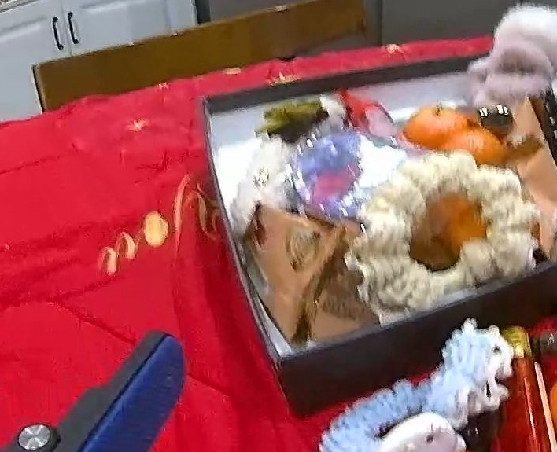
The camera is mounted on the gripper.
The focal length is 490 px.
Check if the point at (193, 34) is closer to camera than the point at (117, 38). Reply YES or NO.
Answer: YES
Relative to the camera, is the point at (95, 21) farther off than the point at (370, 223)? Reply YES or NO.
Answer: YES
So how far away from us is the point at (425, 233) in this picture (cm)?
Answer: Approx. 19.4 cm
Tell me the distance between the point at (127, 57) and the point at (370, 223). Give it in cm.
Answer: Approx. 56.3 cm
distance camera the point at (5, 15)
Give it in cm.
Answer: Approx. 130.7 cm
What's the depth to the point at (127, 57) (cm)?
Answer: Approx. 61.2 cm
